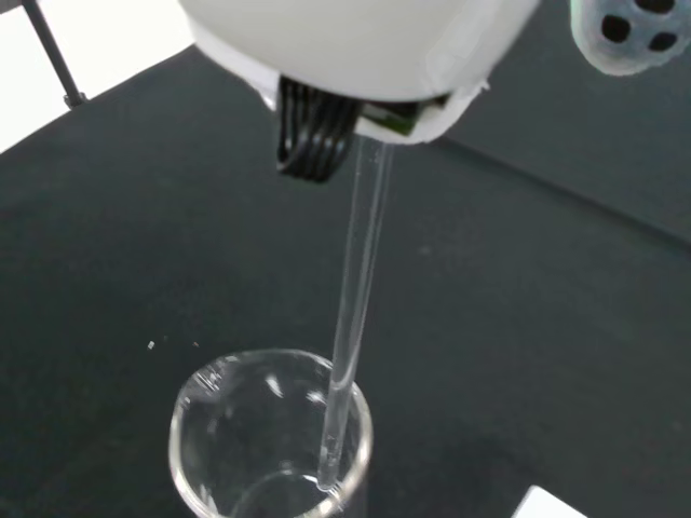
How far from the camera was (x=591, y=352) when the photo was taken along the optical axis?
370 millimetres

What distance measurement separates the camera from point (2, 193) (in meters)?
0.463

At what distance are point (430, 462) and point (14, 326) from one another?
24.9 centimetres

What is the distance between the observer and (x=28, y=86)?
4.187 ft

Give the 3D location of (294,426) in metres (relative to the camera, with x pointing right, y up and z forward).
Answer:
(-0.023, -0.070, 0.278)

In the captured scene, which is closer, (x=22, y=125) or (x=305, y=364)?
(x=305, y=364)

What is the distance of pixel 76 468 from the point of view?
0.328 m

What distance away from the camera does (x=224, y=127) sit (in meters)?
0.511

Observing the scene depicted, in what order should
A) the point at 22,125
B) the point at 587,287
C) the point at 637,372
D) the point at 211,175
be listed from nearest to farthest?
1. the point at 637,372
2. the point at 587,287
3. the point at 211,175
4. the point at 22,125

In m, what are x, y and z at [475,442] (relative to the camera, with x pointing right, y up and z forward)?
(0.064, -0.093, 0.334)

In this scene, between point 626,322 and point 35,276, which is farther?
point 35,276

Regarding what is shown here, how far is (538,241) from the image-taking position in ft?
1.401

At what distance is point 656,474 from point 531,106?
0.304 metres

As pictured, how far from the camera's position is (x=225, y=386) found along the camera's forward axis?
25.4 centimetres

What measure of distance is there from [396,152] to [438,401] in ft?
0.685

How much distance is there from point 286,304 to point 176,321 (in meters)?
0.065

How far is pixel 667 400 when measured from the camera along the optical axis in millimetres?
349

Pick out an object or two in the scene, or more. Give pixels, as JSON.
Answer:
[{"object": "beaker", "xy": [270, 442]}, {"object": "rod", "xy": [355, 303]}]
